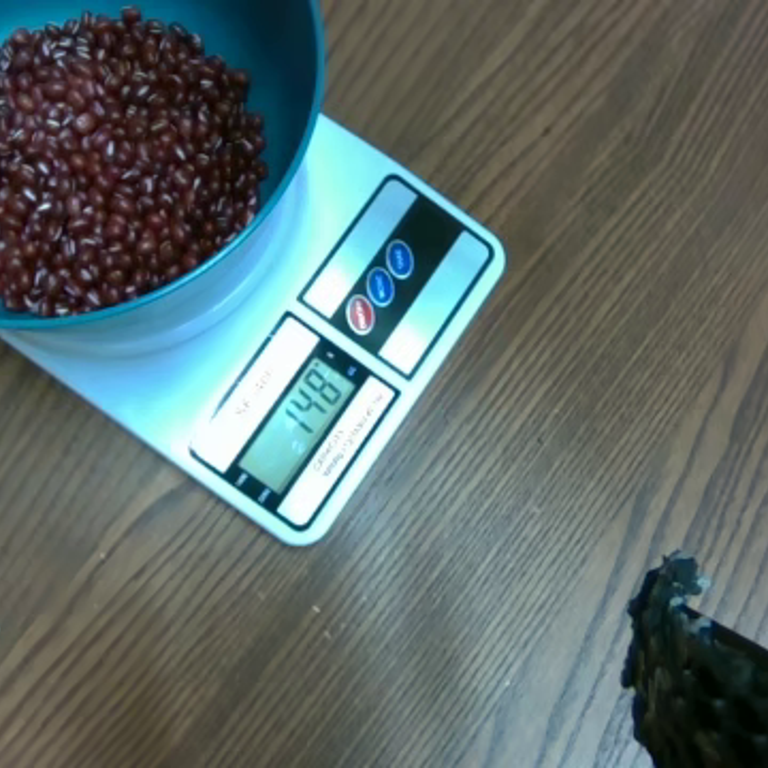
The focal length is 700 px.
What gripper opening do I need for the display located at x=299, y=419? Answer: 2.1 cm.
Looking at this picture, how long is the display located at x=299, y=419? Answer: 5.1 cm.
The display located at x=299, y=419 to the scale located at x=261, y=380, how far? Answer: 2.1 cm.
